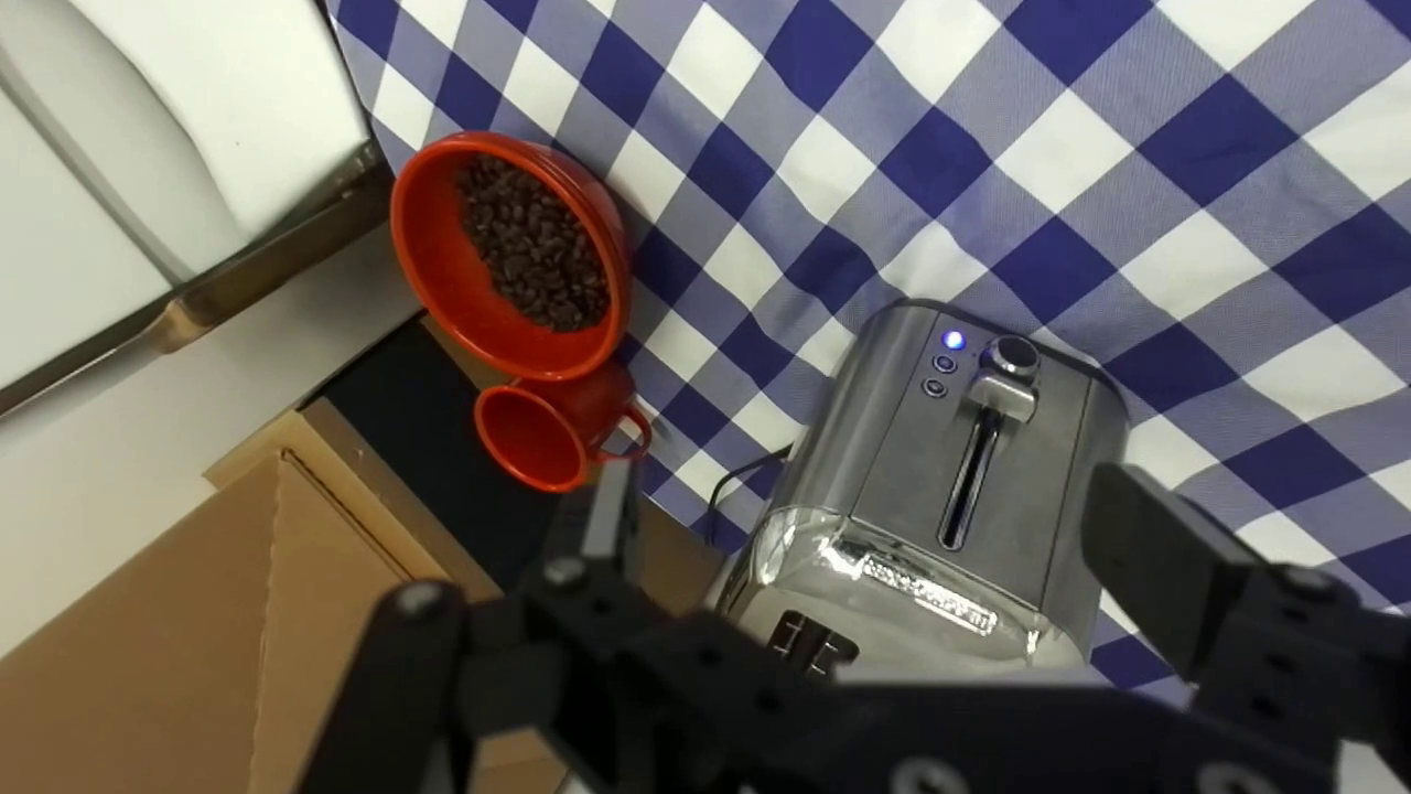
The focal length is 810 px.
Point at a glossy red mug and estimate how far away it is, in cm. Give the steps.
Position in the image: (535, 441)
Edge pixels: (490, 454), (630, 401)
Apparent size = √((630 - 490)² + (454 - 401)²) = 150 px
Actual size ≈ 10.6 cm
Depth = focal length · actual size / apparent size = 810 · 10.6 / 150 = 57.2 cm
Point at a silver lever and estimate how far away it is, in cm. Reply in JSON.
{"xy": [1003, 398], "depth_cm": 36.8}
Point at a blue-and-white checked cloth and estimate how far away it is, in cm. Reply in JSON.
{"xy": [1064, 156], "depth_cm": 37.6}
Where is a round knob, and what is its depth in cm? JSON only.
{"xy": [1013, 355], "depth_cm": 39.1}
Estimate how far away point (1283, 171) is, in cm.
34.1
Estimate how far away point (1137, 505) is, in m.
0.143
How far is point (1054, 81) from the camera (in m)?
0.360
